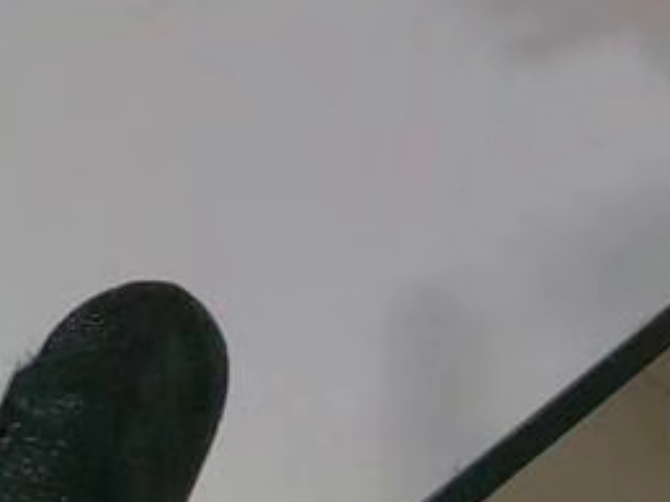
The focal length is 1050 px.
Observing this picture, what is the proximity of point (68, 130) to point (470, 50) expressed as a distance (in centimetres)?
12.4

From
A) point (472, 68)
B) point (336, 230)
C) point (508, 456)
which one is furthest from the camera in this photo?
point (472, 68)

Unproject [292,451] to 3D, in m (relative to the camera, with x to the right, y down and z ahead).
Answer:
(-0.009, 0.044, 0.228)

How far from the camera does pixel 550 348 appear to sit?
24.0 cm

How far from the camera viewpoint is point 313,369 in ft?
0.795

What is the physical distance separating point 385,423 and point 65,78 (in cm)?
16.8

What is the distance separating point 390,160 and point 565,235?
5.4 centimetres

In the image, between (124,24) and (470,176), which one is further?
(124,24)

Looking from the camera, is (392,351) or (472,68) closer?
(392,351)

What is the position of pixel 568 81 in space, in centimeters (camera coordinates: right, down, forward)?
(6.9, -4.9, 30.6)

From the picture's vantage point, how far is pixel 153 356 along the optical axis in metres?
0.086

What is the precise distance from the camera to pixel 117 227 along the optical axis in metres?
0.282

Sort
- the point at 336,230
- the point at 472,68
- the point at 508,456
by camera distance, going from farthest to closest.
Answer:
the point at 472,68 → the point at 336,230 → the point at 508,456

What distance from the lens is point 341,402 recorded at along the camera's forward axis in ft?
0.771

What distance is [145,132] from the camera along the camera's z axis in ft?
1.015

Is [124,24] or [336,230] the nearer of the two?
[336,230]

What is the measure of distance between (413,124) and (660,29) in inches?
3.37

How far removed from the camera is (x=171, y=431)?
86mm

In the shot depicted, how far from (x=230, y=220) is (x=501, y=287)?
0.243 ft

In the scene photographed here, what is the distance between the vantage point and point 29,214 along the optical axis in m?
0.289

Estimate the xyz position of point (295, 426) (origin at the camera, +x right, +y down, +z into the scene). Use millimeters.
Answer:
(-8, 39, 232)

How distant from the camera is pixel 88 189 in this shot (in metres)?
0.294
